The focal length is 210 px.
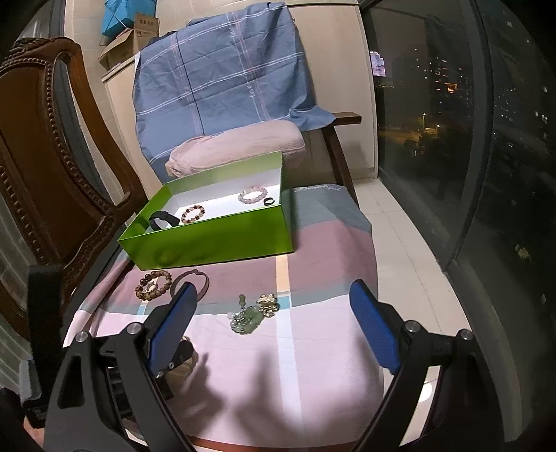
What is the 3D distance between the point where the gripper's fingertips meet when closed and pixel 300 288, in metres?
0.107

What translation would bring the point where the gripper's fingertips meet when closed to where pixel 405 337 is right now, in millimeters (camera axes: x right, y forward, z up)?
(50, -66, -7)

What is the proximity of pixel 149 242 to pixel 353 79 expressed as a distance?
1144mm

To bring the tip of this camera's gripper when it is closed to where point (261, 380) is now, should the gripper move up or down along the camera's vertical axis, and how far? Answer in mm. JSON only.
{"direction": "down", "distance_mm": 101}

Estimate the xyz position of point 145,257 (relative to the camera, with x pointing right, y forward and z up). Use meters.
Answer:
(-0.206, 0.295, -0.050)

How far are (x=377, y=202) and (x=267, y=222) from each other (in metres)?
0.970

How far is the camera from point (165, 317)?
0.252 feet

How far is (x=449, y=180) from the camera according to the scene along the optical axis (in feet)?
1.809

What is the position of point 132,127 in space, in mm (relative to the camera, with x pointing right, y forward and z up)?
(-896, 1030, 623)

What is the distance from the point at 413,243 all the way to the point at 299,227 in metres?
0.712

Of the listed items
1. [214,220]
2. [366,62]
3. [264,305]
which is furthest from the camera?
[366,62]

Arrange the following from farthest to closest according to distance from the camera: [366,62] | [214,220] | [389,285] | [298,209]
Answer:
[366,62] > [389,285] > [298,209] > [214,220]

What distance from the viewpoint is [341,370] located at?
0.476 ft

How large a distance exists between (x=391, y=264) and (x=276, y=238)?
641 mm

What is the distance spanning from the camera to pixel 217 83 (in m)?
0.869

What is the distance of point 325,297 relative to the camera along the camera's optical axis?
0.689 ft

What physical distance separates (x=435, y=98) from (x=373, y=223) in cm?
62.1

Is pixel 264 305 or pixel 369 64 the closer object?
pixel 264 305

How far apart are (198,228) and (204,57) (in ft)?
3.372

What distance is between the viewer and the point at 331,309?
0.196 meters

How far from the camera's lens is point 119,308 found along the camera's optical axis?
0.828ft

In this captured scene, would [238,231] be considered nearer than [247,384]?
No

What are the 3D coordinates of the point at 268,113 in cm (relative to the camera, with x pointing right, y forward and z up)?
(-3.0, 95.1, 55.5)

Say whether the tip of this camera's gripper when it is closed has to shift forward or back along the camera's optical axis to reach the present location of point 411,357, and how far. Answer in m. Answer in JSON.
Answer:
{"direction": "back", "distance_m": 0.078}

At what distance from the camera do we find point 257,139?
19.86 inches

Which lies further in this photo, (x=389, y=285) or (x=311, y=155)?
(x=311, y=155)

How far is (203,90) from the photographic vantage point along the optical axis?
2.886 feet
